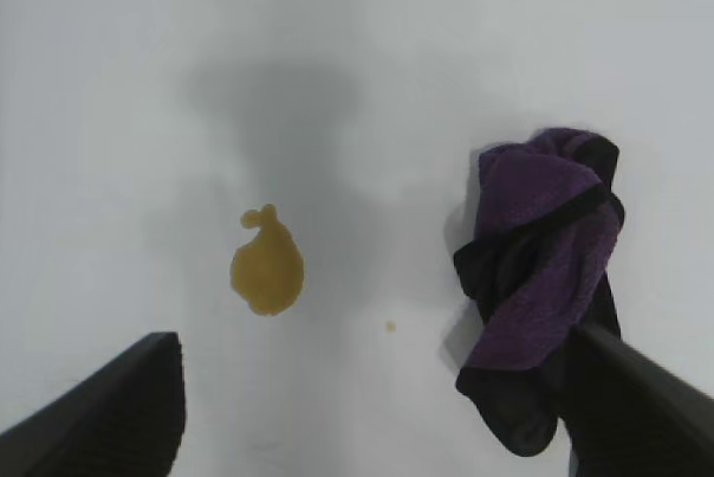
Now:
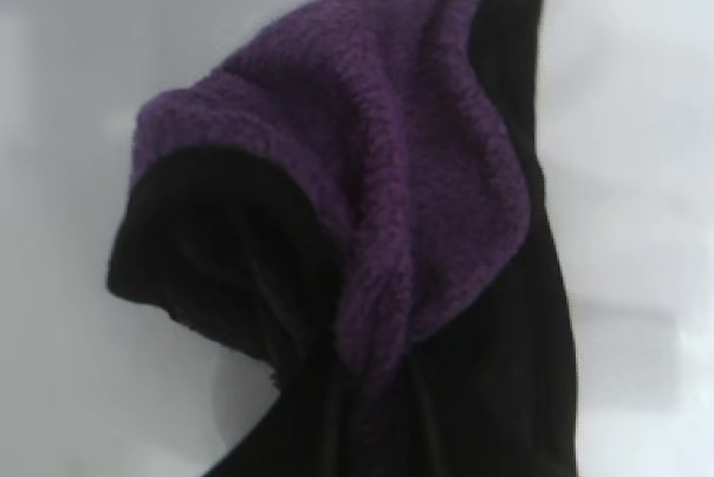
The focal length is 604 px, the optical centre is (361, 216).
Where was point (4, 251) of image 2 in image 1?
[247, 235]
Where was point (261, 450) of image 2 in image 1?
on the gripper
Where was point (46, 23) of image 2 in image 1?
[257, 145]
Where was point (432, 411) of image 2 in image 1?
on the gripper
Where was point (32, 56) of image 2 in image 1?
[253, 158]
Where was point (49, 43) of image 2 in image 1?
[259, 152]
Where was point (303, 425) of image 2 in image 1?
on the gripper
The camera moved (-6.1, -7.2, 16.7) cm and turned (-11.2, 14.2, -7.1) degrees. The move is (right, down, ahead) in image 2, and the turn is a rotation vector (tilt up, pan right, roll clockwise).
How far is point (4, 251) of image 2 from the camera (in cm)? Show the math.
Match in image 1: (247, 235)
Lens distortion: small
Without the rotation = (247, 235) rotated by (11.2, -14.2, 7.1) degrees = (83, 86)
Shift in y = 86 − 251 = -165 px
Pixels from centre = 86 − 216 = -130 px
Depth = (focal length × move down − pixels from centre × move ahead) / shift = (604 × (-7.2) − (-130) × 16.7) / (-165) = (-4348.8 − (-2171)) / (-165) = -2177.8 / (-165) = 13.2 cm
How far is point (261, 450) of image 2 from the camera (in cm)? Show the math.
Match in image 1: it moves with the camera, so can't triangulate
Depth by eye ≈ 7.7 cm
